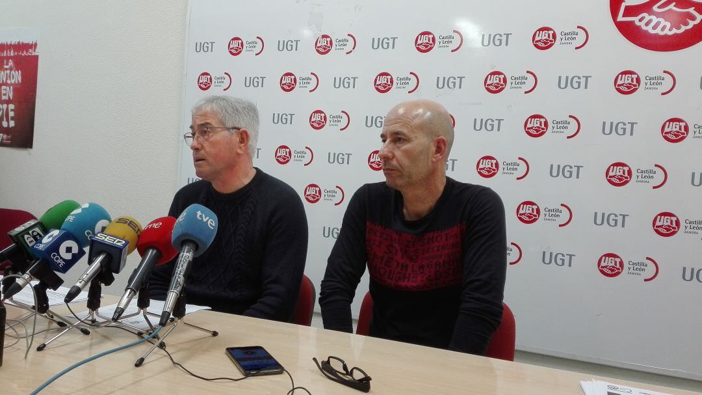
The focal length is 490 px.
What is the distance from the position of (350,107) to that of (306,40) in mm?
463

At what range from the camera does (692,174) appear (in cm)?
205

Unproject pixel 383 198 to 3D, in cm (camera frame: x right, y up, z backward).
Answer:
(13, -1, -188)

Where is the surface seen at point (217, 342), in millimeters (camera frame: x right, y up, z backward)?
(-337, -366, -1229)

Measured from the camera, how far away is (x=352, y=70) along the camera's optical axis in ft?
8.52

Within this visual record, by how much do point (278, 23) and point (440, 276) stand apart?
70.6 inches

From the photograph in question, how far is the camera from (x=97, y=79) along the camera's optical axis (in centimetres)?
326

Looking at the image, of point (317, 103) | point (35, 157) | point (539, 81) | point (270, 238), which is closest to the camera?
point (270, 238)

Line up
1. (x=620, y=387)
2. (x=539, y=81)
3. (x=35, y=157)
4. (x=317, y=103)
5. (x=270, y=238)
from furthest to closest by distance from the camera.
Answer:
(x=35, y=157) → (x=317, y=103) → (x=539, y=81) → (x=270, y=238) → (x=620, y=387)

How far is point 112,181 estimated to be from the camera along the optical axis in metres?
3.21

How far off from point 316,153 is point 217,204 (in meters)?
0.81

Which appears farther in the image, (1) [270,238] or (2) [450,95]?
(2) [450,95]

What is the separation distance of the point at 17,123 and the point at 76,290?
125 inches

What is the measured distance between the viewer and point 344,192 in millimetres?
2609

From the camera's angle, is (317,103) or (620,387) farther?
(317,103)

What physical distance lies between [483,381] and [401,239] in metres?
0.73

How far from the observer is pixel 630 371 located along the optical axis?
2.15 metres

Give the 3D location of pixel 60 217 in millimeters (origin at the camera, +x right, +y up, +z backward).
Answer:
(-798, -54, -1338)

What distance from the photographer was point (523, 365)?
1211 mm

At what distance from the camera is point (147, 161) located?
3107 millimetres

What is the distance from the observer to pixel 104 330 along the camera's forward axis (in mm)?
1269

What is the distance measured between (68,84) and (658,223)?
3.60m

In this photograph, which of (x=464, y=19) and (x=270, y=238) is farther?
(x=464, y=19)
